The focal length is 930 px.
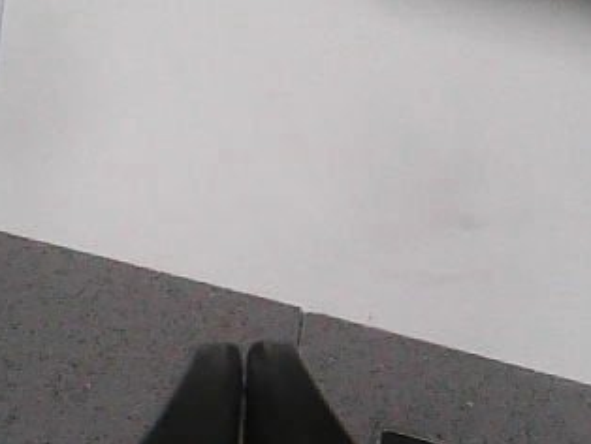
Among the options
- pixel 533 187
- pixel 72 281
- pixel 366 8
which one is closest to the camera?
pixel 366 8

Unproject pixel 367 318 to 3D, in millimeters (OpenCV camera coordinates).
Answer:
(51, 69, 667)

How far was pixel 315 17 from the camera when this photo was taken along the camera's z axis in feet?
1.819

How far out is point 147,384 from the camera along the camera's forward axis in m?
0.573

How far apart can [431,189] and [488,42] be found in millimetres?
104

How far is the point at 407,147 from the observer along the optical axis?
592 mm

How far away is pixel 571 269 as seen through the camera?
0.626 meters

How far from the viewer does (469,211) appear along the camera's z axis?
2.006 ft

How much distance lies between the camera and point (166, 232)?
64.8 cm

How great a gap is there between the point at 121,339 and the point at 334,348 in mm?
144

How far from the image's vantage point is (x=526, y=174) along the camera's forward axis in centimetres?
59.3

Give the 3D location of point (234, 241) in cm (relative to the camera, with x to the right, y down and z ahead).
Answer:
(-4.2, 1.4, 64.6)

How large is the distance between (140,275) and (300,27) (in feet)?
0.715

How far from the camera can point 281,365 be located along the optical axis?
0.361 feet

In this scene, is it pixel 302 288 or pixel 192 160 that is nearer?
pixel 192 160

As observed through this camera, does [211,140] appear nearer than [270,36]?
No

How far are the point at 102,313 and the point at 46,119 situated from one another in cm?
13.5

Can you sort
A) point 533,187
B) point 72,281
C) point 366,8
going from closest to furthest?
point 366,8
point 533,187
point 72,281

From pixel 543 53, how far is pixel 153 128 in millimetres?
247

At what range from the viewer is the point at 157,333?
0.613 meters

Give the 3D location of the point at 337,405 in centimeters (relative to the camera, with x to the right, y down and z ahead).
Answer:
(2.7, 11.6, 59.7)

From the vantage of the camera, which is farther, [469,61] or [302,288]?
[302,288]

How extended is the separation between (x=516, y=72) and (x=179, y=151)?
0.219m
